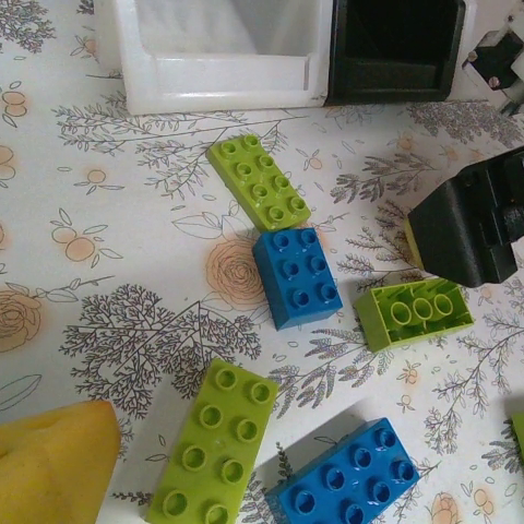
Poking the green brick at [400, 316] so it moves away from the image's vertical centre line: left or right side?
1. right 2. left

2

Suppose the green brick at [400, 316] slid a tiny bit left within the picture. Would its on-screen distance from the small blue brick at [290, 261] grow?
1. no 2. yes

1

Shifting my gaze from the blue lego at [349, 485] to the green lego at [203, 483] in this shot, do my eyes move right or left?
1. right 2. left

2

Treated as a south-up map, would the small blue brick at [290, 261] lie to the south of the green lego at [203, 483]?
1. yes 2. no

1

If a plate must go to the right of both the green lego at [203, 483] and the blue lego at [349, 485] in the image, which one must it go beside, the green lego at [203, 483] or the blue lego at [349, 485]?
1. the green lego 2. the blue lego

2

